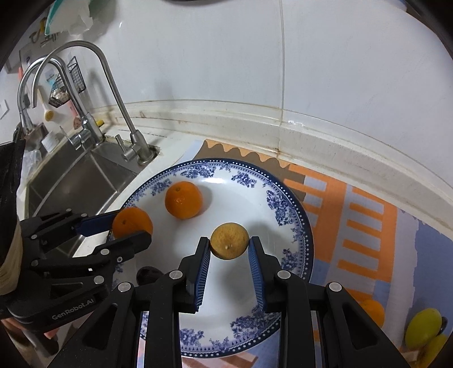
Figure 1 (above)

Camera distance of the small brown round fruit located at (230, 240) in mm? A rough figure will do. Approx. 106 millimetres
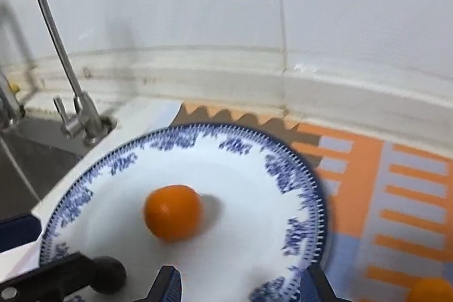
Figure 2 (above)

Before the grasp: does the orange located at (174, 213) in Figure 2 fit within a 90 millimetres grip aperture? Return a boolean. True
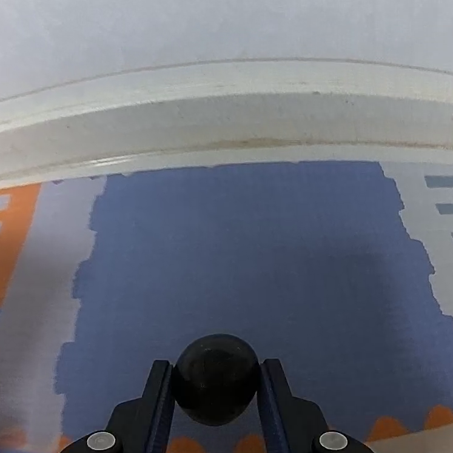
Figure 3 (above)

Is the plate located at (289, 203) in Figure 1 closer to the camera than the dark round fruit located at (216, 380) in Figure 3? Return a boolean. False
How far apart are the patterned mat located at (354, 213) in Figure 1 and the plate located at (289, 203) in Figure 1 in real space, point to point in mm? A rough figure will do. Approx. 84 millimetres
